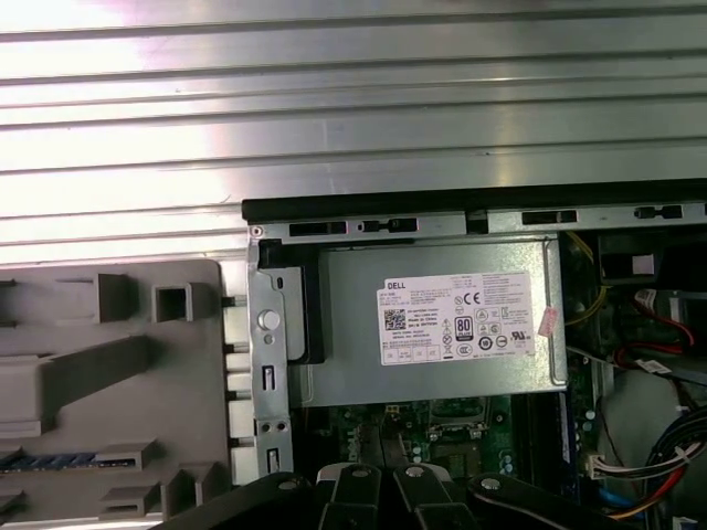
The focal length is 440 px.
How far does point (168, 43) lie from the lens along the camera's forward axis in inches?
14.97

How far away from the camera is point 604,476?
0.33 metres

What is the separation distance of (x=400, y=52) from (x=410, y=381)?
0.981 feet

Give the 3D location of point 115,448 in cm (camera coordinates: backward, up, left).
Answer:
(-35.2, -14.4, 19.2)

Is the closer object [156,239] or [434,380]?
[434,380]

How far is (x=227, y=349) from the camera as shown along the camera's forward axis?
373mm

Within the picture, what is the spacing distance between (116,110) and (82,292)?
0.523 ft

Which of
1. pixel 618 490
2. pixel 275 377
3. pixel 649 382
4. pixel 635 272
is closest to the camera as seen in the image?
pixel 275 377

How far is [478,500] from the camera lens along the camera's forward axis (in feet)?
0.30

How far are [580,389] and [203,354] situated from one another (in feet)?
1.03

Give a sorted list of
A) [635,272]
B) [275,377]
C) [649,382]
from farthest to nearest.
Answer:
[649,382] → [635,272] → [275,377]

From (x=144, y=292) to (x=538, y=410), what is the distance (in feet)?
1.12

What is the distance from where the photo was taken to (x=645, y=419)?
0.37 m

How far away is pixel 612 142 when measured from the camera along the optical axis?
38.5 cm

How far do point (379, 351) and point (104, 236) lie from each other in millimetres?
286

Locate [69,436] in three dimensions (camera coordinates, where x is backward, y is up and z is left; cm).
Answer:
(-36.1, -13.8, 23.6)

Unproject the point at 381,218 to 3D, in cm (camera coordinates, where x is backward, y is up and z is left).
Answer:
(-20.8, 2.5, -1.4)

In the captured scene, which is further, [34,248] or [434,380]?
[34,248]

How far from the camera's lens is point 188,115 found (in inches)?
14.93

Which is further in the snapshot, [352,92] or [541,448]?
[352,92]

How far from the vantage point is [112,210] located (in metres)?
0.38

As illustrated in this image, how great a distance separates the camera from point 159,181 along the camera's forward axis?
1.236 ft
